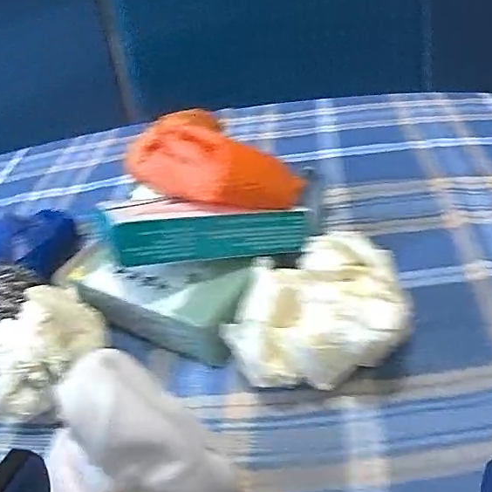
Measured along its longest side, the white cloth located at (x=314, y=323) is about 6.8 cm.
Width-wise, the white cloth located at (x=314, y=323) comes in at 4.6 cm.
